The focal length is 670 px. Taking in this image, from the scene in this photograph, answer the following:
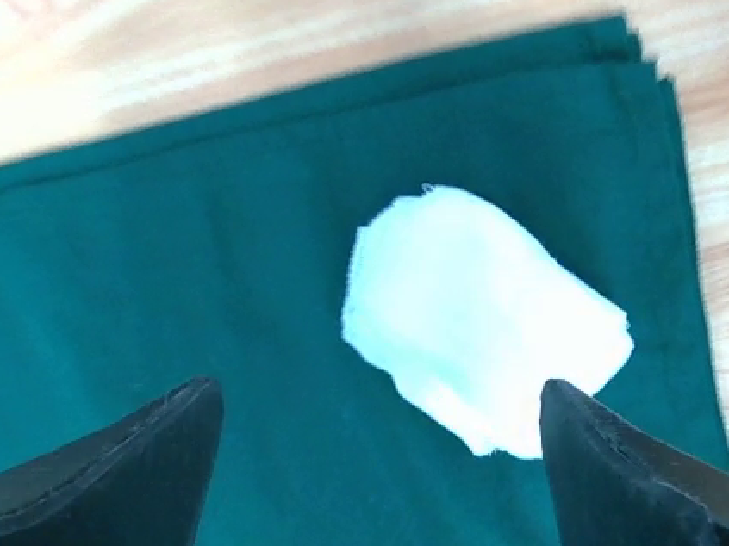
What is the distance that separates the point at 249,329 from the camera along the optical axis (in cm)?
21.1

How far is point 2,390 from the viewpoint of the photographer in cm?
22.7

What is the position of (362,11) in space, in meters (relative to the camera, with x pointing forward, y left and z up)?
(0.199, 0.000, 0.076)

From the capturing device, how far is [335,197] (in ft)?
0.665

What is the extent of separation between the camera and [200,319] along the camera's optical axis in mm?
213

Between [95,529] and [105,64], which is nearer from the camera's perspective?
[95,529]

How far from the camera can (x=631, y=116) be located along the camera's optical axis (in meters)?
0.186

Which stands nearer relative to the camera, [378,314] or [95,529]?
[95,529]

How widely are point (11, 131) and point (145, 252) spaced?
0.057 metres

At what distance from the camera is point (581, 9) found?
0.619ft

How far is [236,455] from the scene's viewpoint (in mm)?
215

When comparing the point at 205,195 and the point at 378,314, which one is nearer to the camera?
the point at 378,314

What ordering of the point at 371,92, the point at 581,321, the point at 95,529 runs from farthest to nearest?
the point at 371,92, the point at 581,321, the point at 95,529

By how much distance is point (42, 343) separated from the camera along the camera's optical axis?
223 mm

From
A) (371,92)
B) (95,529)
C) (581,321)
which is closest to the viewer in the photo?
(95,529)

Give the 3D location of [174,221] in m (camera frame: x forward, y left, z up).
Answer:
(0.212, 0.058, 0.016)

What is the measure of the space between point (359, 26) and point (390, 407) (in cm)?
11.3

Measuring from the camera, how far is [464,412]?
188 mm

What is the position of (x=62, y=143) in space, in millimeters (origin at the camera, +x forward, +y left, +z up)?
(217, 94, 40)

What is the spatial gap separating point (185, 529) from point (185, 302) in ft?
0.316

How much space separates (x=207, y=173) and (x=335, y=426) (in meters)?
0.087

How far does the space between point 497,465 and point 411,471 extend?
1.05 inches

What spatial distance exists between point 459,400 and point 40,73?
6.42 inches
